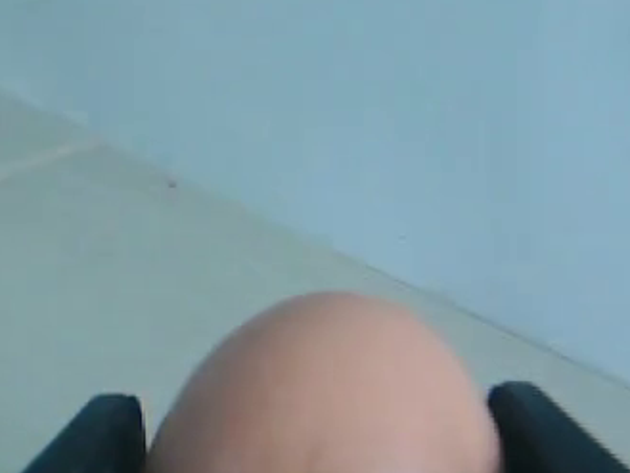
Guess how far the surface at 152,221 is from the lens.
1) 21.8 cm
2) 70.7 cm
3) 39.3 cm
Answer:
2
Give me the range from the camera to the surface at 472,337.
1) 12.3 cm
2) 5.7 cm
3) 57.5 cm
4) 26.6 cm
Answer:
3
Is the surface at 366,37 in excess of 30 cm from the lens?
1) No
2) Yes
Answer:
2
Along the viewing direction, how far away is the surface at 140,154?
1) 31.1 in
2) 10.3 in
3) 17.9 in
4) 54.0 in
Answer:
1
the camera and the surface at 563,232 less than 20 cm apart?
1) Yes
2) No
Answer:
2
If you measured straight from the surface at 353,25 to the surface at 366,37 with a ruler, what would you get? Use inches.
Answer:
0.5 in
